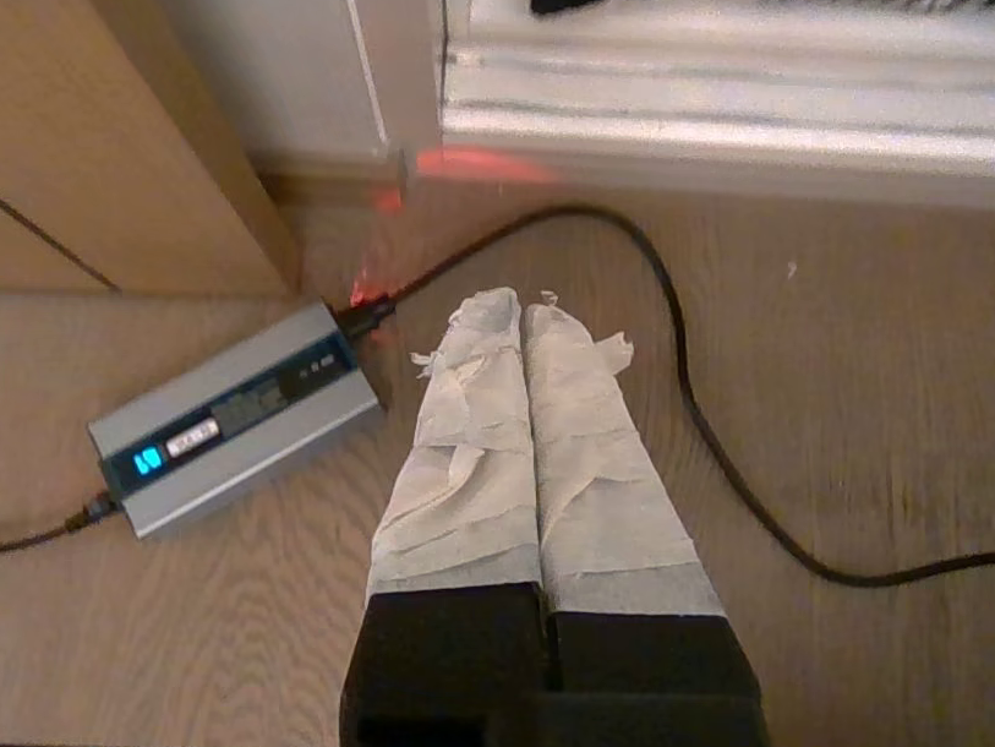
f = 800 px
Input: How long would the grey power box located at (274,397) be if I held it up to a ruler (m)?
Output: 0.225
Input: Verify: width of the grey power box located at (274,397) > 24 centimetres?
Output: no
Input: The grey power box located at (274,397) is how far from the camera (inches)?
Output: 26.2
